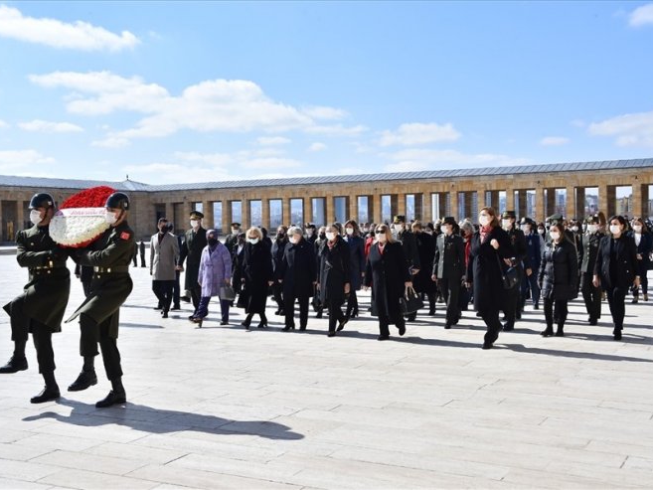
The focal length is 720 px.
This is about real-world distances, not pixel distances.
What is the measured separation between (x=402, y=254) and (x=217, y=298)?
7.42 m

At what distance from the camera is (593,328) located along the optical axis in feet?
35.4

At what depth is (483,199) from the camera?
155 ft

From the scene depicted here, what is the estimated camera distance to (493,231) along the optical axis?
9416 mm

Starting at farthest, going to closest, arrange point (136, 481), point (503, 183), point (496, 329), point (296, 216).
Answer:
point (296, 216)
point (503, 183)
point (496, 329)
point (136, 481)

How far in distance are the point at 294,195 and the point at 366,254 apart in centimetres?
3924

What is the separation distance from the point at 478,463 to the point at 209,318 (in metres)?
8.78

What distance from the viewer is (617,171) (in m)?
42.2

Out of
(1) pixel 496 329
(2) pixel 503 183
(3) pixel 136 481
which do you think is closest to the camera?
(3) pixel 136 481

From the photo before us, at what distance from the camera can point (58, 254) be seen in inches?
239

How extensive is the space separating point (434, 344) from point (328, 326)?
2.40 meters

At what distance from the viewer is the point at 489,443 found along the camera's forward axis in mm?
4971

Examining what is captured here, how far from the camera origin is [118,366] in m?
6.21

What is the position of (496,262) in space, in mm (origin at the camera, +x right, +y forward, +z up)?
(2221, 9440, -234)

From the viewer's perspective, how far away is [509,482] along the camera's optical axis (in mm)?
4211

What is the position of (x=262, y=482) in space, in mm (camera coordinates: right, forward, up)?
(-377, 4255, -1409)

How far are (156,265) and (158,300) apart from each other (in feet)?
6.46

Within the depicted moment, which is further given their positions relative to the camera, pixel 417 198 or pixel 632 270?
pixel 417 198

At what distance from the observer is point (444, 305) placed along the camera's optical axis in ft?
48.2

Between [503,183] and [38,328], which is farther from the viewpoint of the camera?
[503,183]

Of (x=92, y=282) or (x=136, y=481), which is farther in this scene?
(x=92, y=282)

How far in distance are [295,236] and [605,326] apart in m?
4.93

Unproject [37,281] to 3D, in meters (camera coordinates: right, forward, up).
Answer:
(-2.50, 6.17, -0.32)
